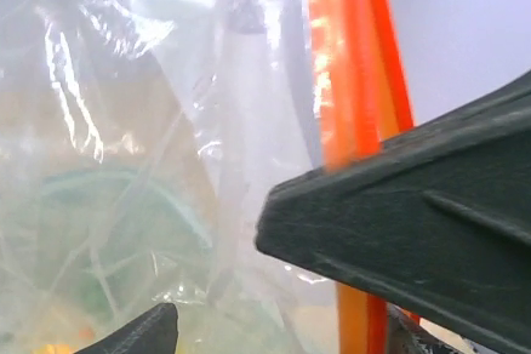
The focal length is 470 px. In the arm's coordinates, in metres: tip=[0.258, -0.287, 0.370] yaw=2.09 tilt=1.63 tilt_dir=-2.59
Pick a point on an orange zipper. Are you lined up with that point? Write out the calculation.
Orange zipper: at (355, 301)
Spot straight below the gripper: (272, 311)
Gap right in the picture ≈ 0.008 m
Gap up in the picture ≈ -0.016 m (measured in the arm's xy plane; from this camera angle, the point appears above the landing spot)
Picture right, in the arm's axes = (cos(yaw), sin(yaw)) = (cos(2.09), sin(2.09)) = (-0.496, 0.868)
Picture up, in the arm's axes = (-sin(yaw), cos(yaw)) = (-0.868, -0.496)
Move = gap right * picture right + gap up * picture up = 0.008 * (-0.496, 0.868) + (-0.016) * (-0.868, -0.496) = (0.010, 0.015) m
New position = tip + move = (0.258, -0.287) + (0.010, 0.015) = (0.268, -0.272) m
Length of the move = sqrt(0.010^2 + 0.015^2) = 0.018 m
Lined up (within 0.02 m)? 0.018 < 0.02, so yes
